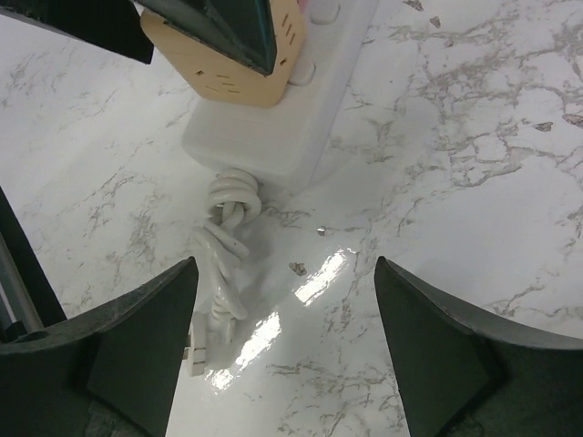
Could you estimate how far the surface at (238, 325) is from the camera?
Roughly 20.2 centimeters.
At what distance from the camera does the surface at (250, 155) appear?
About 19.6 centimeters.
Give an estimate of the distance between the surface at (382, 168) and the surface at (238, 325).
They're about 12.1 centimeters apart.
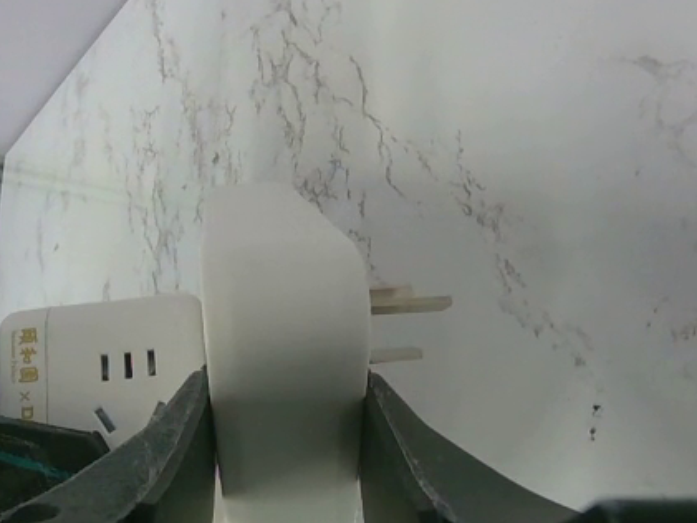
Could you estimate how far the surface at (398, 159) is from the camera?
Roughly 22.8 centimeters.
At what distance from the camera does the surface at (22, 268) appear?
About 65.2 centimeters.
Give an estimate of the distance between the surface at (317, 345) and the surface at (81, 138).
They're about 48.9 centimeters apart.
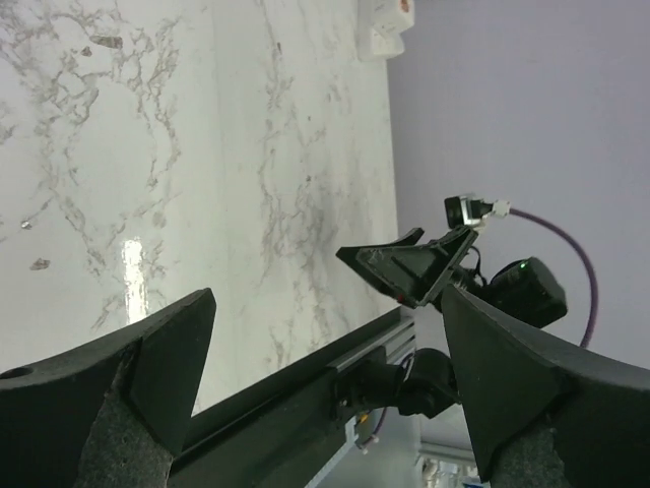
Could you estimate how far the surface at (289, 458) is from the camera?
Roughly 45.3 centimeters.
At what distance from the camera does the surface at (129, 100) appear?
About 30.0 centimeters.
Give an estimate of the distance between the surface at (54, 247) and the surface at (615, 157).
They're about 85.2 centimeters apart.
